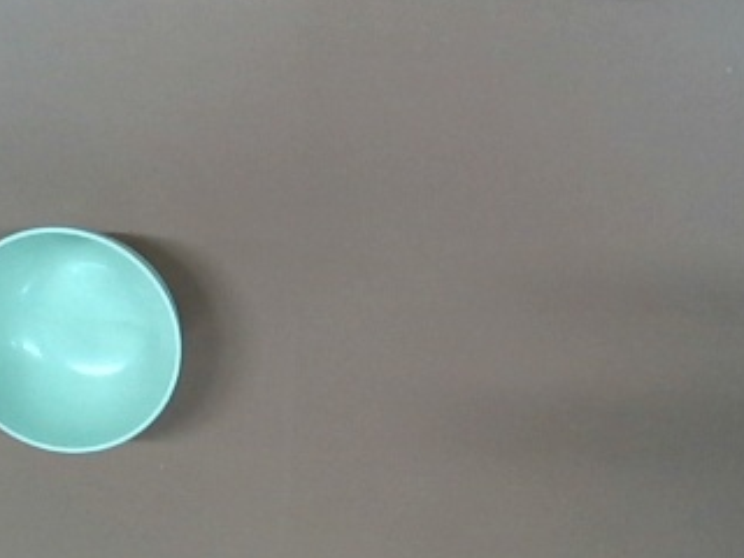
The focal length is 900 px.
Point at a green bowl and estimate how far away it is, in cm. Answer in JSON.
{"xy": [63, 324], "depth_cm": 56.8}
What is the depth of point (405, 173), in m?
0.539
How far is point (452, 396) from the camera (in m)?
0.569
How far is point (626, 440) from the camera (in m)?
0.571
